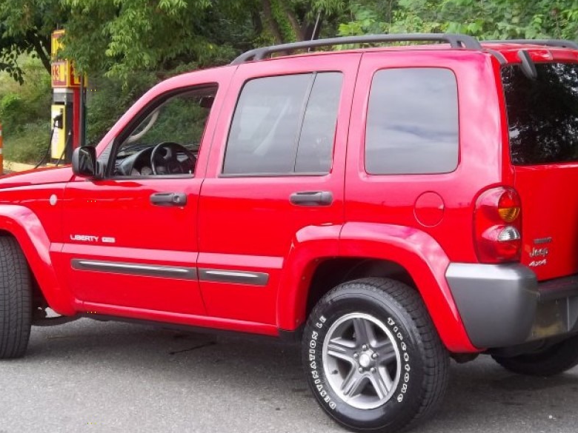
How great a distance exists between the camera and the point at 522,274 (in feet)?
14.1

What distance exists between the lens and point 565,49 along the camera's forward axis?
204 inches

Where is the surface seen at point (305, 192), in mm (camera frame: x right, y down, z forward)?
(81, -119, 4899)

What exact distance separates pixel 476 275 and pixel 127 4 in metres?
11.3

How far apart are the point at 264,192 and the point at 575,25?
22.4ft

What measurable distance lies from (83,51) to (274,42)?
3.82m

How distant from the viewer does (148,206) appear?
5.56m

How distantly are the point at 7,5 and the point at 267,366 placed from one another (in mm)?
14305

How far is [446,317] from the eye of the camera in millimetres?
4411

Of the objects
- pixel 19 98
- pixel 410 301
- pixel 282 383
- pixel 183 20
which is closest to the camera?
pixel 410 301

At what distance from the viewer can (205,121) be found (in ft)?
18.5

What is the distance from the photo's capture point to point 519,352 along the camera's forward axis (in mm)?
4796

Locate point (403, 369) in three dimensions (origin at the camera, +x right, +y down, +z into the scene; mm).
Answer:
(520, 697, 4566)

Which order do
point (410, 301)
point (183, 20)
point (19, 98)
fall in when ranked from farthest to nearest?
point (19, 98) → point (183, 20) → point (410, 301)

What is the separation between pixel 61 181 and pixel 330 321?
2.11 meters

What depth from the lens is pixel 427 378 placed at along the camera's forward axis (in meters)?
4.52

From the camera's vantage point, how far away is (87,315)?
6.10 meters

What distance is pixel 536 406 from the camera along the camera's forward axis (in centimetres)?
525

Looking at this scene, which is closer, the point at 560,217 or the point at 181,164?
the point at 560,217

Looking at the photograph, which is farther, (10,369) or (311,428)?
(10,369)

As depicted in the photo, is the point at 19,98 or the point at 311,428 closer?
the point at 311,428

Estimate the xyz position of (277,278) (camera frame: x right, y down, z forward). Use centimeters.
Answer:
(-6, 31, 501)

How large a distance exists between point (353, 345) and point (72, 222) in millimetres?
2045
